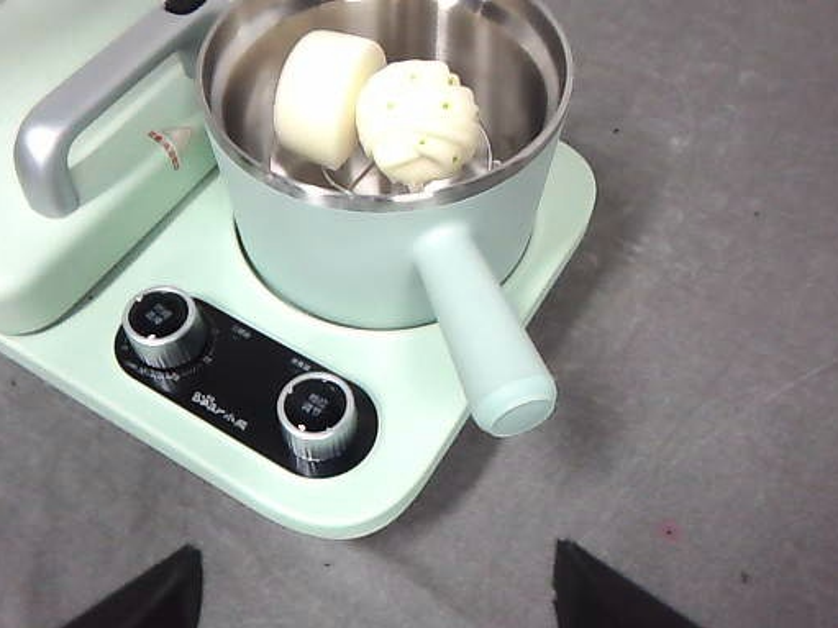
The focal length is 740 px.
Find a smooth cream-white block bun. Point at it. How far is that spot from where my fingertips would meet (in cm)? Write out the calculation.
Where the fingertips would meet: at (379, 568), depth ≈ 12.3 cm
Smooth cream-white block bun: at (330, 64), depth ≈ 32.9 cm
Forward = object depth − fingertip depth = 32.9 − 12.3 = 20.6 cm
Right of the fingertips ≈ -2.0 cm
Down from the fingertips ≈ -17.5 cm
Straight-line distance = √(forward² + right² + down²) = √(20.6² + (-2.0)² + (-17.5)²) = 27.1 cm
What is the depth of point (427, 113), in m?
0.316
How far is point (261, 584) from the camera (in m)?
0.347
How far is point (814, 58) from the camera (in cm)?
52.4
